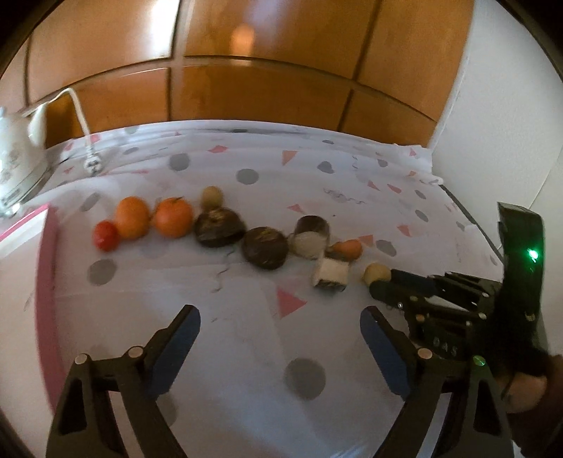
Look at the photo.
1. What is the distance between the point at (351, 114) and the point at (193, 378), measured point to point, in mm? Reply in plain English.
The distance separating the point at (351, 114) and the point at (193, 378) is roughly 560 mm.
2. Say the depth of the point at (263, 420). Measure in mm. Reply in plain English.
In camera coordinates, the point at (263, 420) has a depth of 101 mm.
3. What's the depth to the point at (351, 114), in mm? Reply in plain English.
In this image, the depth of the point at (351, 114) is roughly 432 mm.
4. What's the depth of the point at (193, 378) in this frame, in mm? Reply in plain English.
From the viewpoint of this photo, the point at (193, 378) is 111 mm away.
